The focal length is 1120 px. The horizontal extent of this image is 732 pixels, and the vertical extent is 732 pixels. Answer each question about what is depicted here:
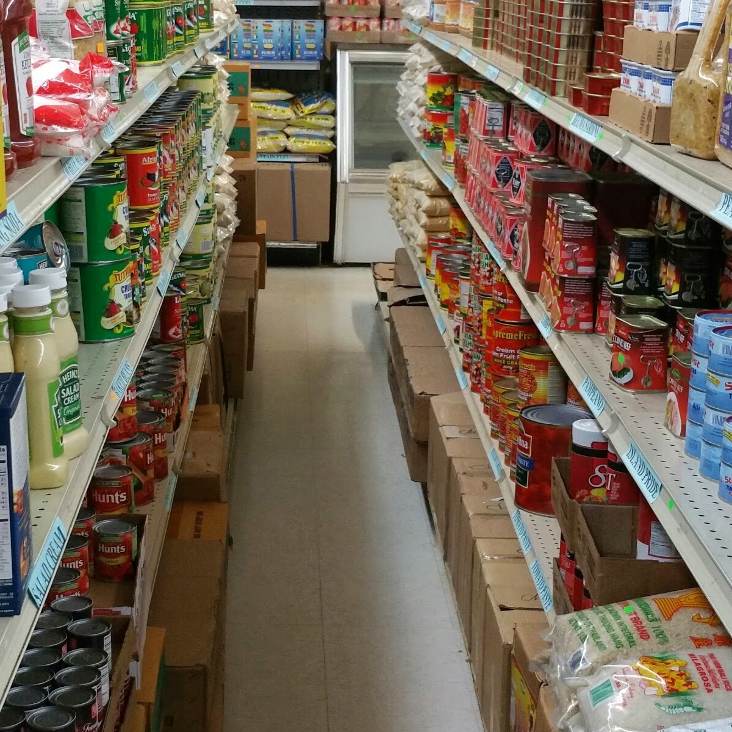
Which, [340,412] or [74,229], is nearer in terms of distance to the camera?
[74,229]

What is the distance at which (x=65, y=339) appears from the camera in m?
1.58

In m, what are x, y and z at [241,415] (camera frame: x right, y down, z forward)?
(-0.56, 0.22, 5.04)

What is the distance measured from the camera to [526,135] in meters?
3.25

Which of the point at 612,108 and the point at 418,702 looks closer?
the point at 612,108

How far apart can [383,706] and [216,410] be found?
1336mm

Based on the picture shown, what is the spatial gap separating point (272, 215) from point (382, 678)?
478 centimetres

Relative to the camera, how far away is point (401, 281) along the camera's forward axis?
558 cm

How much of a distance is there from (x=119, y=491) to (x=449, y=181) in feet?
7.22

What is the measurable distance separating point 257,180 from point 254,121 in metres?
0.77

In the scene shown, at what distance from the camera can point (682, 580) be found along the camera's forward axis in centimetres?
186

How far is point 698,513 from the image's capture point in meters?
1.54

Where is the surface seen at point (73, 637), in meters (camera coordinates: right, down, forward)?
(-0.49, 0.45, 1.86)

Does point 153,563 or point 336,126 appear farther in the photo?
point 336,126

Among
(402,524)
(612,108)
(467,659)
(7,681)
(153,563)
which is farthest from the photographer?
(402,524)

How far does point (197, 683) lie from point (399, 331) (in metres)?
2.56

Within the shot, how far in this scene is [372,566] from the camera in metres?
3.74

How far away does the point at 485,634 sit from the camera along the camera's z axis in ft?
8.90

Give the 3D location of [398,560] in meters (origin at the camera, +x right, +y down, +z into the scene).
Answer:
(0.11, 0.66, 3.79)

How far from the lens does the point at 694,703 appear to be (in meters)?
1.52

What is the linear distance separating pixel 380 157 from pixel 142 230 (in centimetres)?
518

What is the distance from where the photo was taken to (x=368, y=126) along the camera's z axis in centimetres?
769

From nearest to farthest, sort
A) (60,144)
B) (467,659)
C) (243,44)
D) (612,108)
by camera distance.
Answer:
(60,144)
(612,108)
(467,659)
(243,44)
